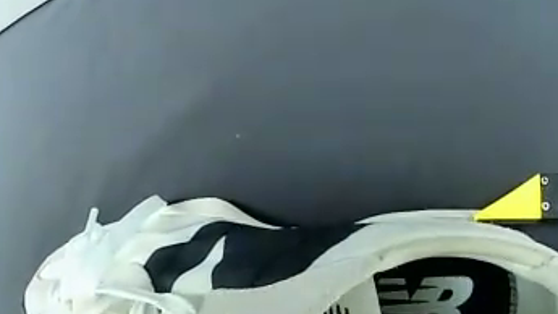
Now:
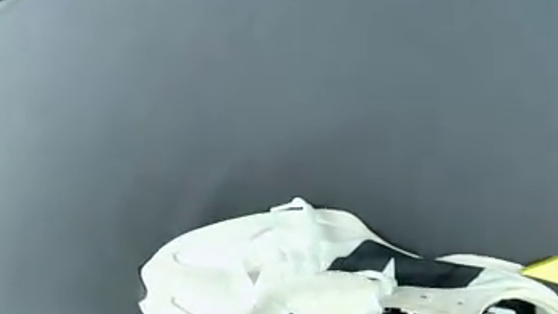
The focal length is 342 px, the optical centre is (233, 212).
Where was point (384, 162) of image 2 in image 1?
[250, 129]
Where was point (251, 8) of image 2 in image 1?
[110, 22]
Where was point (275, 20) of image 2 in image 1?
[130, 24]
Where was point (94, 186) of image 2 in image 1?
[16, 227]
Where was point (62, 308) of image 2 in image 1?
out of view
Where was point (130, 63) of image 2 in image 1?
[28, 108]
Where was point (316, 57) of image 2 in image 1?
[167, 45]
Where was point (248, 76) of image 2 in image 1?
[110, 87]
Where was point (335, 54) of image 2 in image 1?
[185, 34]
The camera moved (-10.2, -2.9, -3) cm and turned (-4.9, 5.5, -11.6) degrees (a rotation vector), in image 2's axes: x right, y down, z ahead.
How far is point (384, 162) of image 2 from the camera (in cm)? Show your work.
In image 1: (250, 129)
Lens distortion: too large to triangulate
Depth ≈ 22.0 cm
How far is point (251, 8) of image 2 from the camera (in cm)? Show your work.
In image 1: (110, 22)
Lens distortion: too large to triangulate
Depth ≈ 24.4 cm
